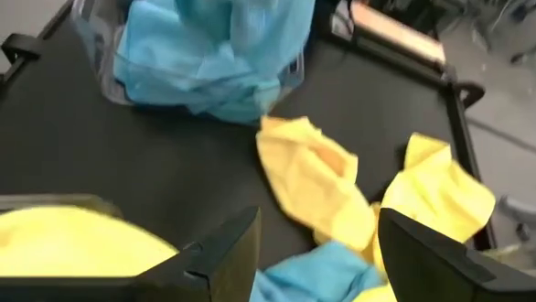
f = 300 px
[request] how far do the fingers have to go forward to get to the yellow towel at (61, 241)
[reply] 6.9 cm
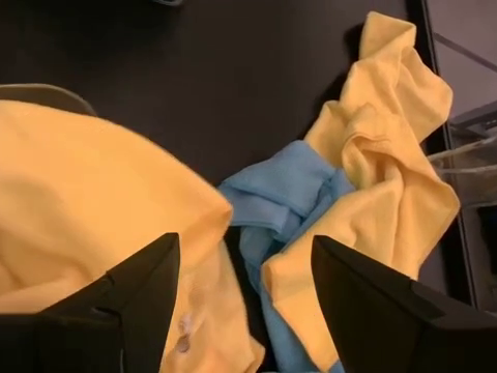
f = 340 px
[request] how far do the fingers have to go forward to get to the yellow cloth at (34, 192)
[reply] 4.6 cm
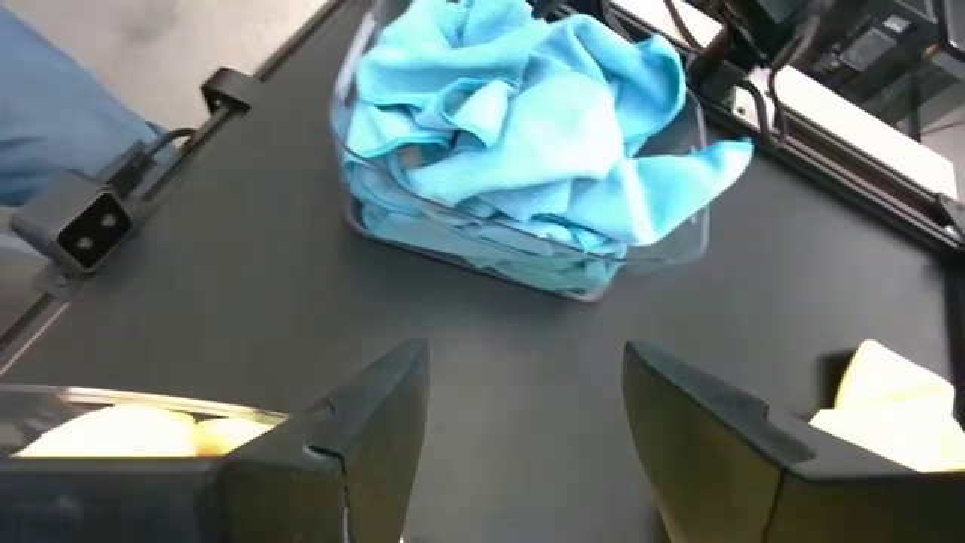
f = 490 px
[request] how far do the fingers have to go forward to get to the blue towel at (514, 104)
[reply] 20.3 cm
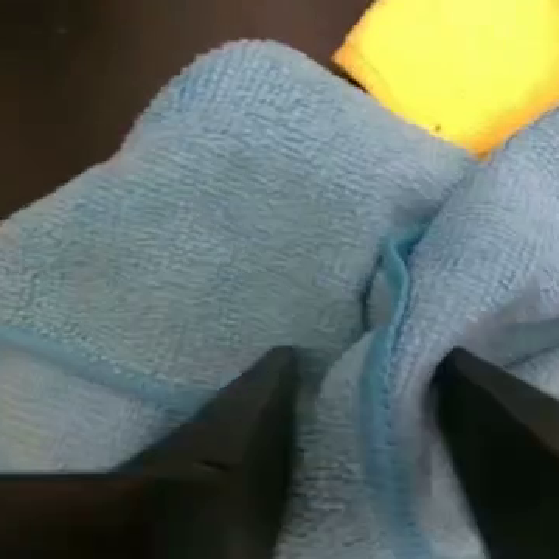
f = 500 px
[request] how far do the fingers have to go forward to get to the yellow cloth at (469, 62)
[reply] 5.0 cm
